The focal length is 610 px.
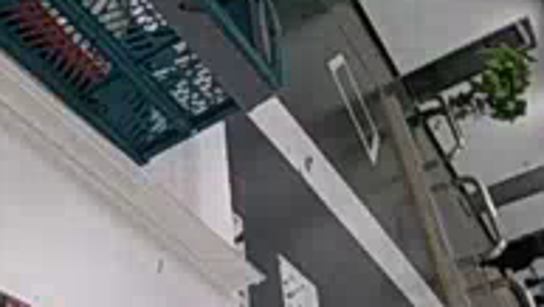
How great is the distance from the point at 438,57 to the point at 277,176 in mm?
7456

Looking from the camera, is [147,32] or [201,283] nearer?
[147,32]

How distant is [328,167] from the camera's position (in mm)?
4494

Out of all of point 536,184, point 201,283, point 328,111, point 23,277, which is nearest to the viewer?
point 23,277

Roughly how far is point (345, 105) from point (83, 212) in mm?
5723

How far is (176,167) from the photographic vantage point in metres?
0.676

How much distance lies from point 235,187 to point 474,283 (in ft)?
16.668

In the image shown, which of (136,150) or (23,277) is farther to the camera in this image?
(136,150)

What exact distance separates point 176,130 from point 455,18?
33.473 ft

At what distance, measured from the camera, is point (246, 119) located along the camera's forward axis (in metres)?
3.370

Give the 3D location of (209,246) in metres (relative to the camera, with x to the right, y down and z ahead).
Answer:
(-0.061, 0.090, 0.589)

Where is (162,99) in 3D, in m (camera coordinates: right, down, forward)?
(-0.096, -0.046, 0.529)

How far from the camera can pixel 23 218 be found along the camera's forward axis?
0.413 m

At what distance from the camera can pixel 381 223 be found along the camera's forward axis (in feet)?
17.459

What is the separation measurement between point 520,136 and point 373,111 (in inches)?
181.06

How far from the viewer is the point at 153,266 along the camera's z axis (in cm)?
53.8

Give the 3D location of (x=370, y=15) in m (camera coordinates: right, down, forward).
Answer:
(1.518, -2.194, 10.373)

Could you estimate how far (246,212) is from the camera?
280.5 cm

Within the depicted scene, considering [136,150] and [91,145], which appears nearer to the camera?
[91,145]

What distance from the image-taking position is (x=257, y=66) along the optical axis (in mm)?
514

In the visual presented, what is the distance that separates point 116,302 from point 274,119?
340.4cm

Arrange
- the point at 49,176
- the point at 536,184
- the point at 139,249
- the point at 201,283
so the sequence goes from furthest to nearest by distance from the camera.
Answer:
the point at 536,184 > the point at 201,283 > the point at 139,249 > the point at 49,176

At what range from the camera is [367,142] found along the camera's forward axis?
6451 mm
